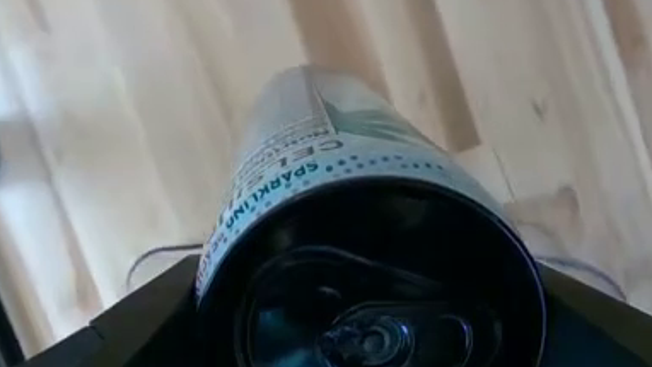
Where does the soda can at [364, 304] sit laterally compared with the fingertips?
0.3 cm left, more or less.
